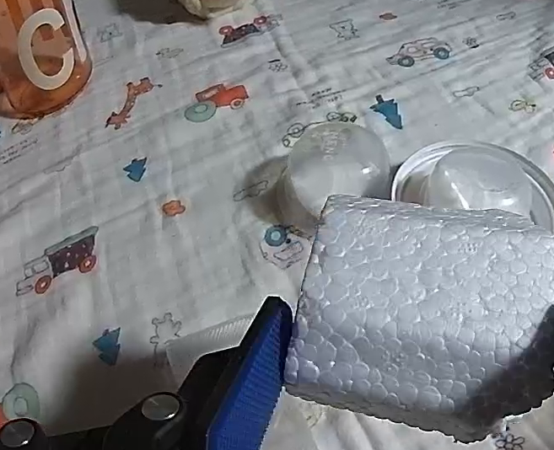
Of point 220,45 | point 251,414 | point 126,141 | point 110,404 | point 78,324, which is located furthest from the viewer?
point 220,45

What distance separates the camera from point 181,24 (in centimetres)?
40.3

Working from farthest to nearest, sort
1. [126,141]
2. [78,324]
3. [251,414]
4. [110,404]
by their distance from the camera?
[126,141]
[78,324]
[110,404]
[251,414]

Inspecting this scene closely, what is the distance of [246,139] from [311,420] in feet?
0.572

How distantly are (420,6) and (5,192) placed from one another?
13.96 inches

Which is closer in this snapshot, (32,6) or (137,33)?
(32,6)

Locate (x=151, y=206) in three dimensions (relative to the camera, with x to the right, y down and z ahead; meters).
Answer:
(-0.073, -0.010, 0.294)

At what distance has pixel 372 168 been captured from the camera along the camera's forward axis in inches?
10.69

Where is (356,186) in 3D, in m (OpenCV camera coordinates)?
(0.041, -0.020, 0.269)

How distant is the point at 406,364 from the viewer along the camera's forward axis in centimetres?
10.4

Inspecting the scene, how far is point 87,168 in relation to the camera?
1.037 feet

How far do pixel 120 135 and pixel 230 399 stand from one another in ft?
0.904

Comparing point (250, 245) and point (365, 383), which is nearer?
point (365, 383)

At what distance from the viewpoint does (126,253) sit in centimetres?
27.6

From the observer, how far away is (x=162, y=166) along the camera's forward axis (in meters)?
0.311

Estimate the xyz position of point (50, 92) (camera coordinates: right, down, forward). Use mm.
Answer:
(-166, -87, 338)

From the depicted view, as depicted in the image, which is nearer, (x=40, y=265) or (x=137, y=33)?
(x=40, y=265)

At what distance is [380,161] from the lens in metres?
0.274

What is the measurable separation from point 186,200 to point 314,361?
19.8 cm

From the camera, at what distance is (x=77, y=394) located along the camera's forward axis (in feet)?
0.754

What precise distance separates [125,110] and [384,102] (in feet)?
0.586

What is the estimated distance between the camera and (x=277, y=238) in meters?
0.274

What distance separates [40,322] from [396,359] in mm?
215
